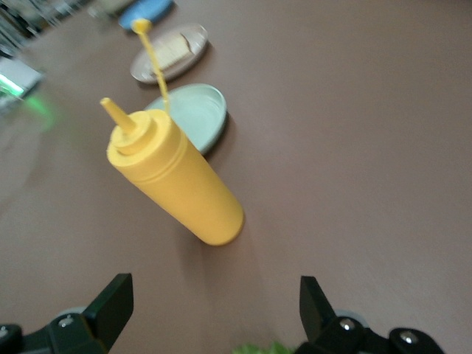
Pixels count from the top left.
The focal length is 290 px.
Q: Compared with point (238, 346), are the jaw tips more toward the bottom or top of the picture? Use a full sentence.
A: The jaw tips are nearer the top of the picture than point (238, 346).
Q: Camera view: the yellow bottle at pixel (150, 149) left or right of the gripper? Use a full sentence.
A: With the gripper as reference, the yellow bottle sits to the left.
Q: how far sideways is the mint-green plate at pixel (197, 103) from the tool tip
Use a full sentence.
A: Measured sideways from the fingers, the position of the mint-green plate is 5.8 cm to the left.
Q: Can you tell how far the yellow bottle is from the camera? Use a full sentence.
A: The range from the camera to the yellow bottle is 21.3 cm.
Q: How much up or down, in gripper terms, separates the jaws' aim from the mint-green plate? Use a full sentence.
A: In the gripper's own frame, the mint-green plate's up/down displacement from the approach line is 15.2 cm up.
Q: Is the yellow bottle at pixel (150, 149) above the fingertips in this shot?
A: Yes.
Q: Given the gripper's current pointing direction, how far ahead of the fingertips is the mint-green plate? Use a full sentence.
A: For the fingertips to be even with the mint-green plate, the arm must advance 36.7 cm.
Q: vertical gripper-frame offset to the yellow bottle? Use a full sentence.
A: To line the gripper up with the yellow bottle in its own frame, it must move 7.5 cm up.
